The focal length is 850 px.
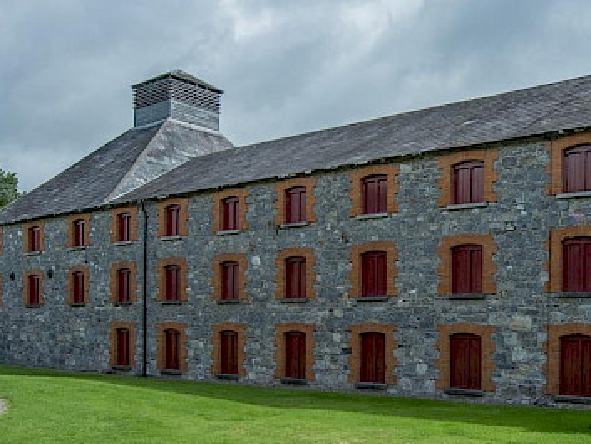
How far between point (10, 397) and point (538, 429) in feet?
41.2

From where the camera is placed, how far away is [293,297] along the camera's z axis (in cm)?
2640

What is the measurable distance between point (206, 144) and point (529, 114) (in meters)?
22.3

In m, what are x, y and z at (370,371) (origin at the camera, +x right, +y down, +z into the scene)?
(2.19, 4.11, 23.89)

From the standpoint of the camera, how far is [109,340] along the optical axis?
112 feet

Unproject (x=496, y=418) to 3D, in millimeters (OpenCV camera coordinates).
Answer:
(4177, 4022, 17371)

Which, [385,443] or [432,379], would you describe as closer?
[385,443]

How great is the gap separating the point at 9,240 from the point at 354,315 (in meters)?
22.2

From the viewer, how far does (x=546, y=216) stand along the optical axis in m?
19.6

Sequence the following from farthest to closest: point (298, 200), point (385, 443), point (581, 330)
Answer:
1. point (298, 200)
2. point (581, 330)
3. point (385, 443)

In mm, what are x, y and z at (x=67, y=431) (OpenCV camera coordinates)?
(-3875, 3648, 16038)

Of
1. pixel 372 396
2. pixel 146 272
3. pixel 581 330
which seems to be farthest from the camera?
pixel 146 272

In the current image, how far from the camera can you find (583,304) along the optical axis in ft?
61.7

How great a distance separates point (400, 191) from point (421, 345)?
4165mm

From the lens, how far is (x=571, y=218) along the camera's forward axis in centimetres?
1908

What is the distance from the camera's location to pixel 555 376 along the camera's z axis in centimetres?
1929

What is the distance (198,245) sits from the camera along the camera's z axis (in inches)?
1188

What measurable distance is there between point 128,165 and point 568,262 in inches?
902

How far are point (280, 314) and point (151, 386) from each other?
4.24 metres

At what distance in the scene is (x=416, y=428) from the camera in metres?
15.9

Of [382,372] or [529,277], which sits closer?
[529,277]

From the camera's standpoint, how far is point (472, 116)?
966 inches

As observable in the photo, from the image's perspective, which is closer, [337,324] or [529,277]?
[529,277]
